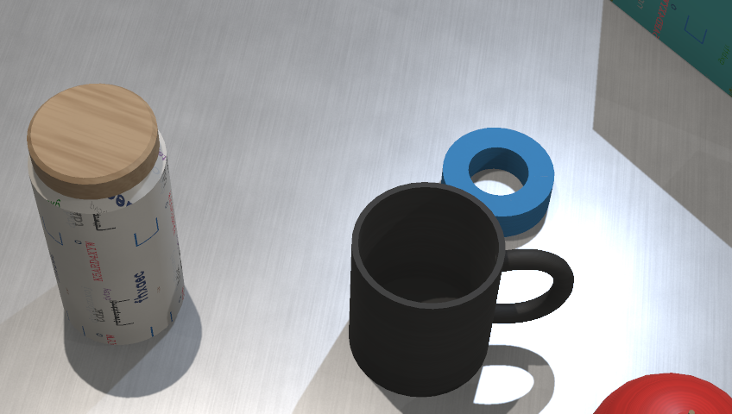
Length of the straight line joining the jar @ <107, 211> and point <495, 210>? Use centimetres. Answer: 22.0
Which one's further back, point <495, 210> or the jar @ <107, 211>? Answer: point <495, 210>
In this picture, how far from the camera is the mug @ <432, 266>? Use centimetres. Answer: 75.6
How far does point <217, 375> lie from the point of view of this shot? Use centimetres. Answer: 73.3
